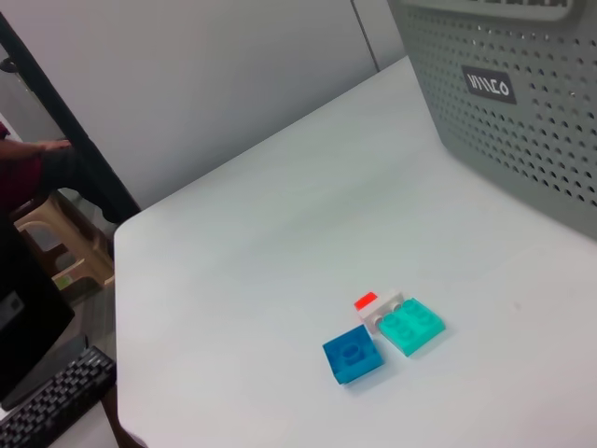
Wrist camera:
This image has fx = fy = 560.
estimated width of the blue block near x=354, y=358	32 mm
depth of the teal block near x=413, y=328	359 mm
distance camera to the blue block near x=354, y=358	357 mm
